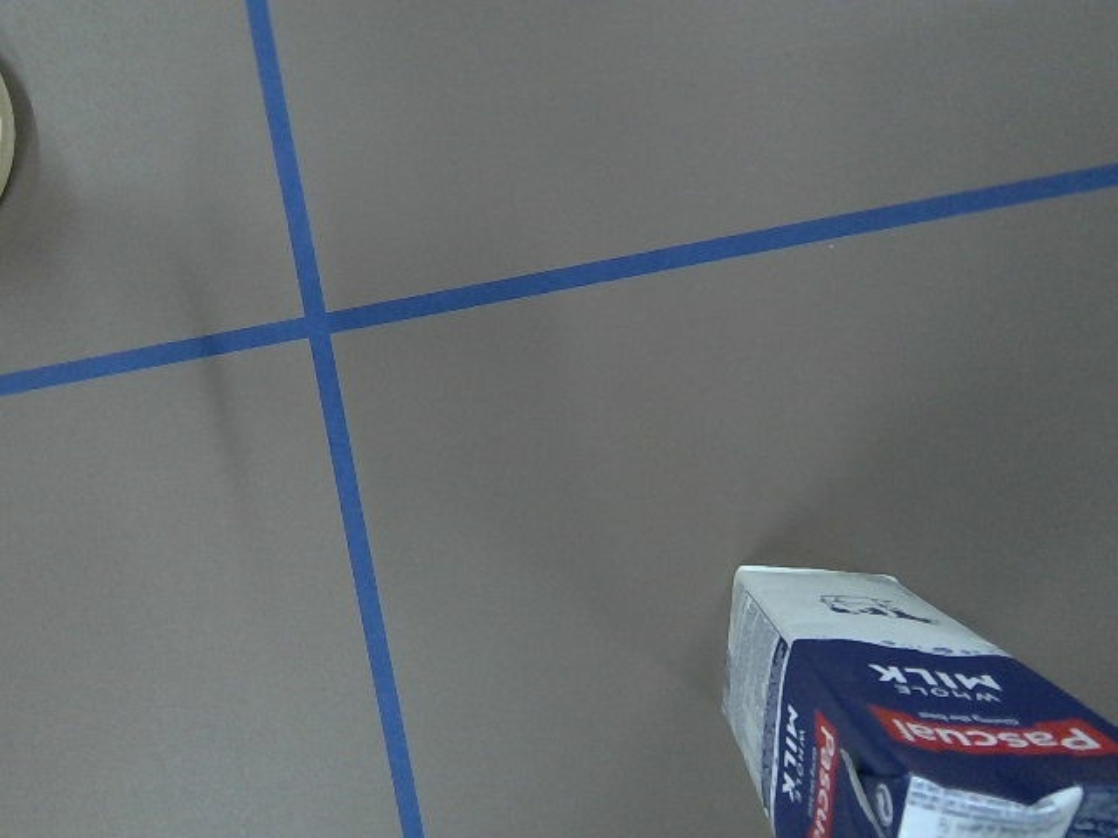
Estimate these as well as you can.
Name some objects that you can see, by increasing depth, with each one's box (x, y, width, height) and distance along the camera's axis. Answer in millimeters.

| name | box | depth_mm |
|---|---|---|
| milk carton | [723, 567, 395, 271] | 222 |
| round beige object | [0, 77, 16, 119] | 378 |

